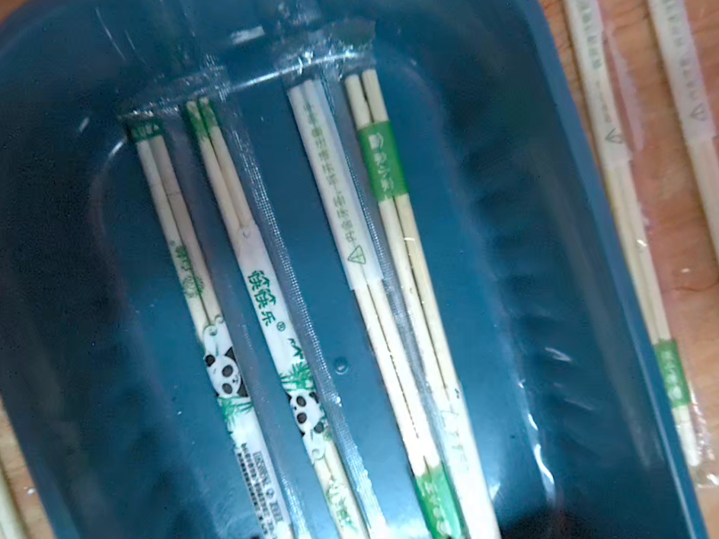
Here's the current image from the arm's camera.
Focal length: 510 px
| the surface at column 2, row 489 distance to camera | 180 mm |
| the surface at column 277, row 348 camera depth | 191 mm |
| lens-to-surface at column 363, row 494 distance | 199 mm |
